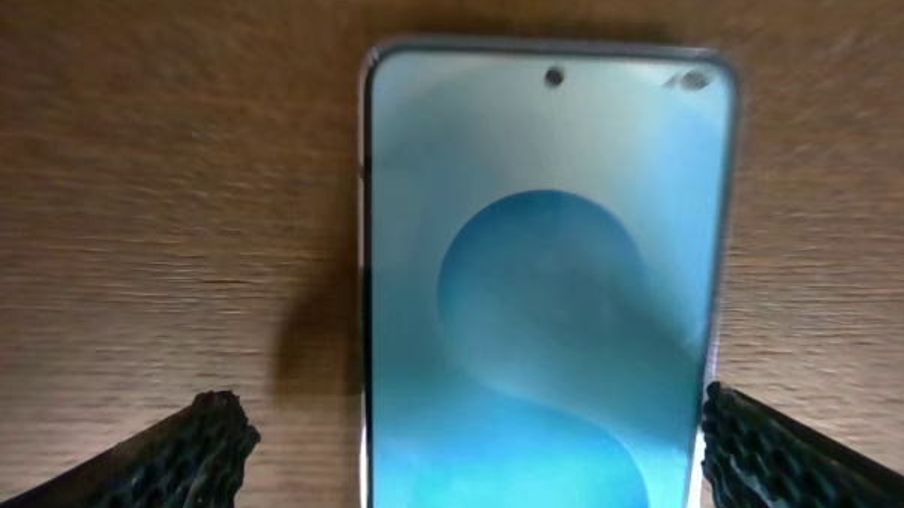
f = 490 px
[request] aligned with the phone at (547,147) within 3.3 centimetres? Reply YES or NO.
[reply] NO
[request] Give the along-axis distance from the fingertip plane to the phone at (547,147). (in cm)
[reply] 2.2 centimetres
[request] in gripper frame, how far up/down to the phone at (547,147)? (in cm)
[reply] 4.8 centimetres up
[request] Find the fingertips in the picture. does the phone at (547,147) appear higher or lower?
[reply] higher
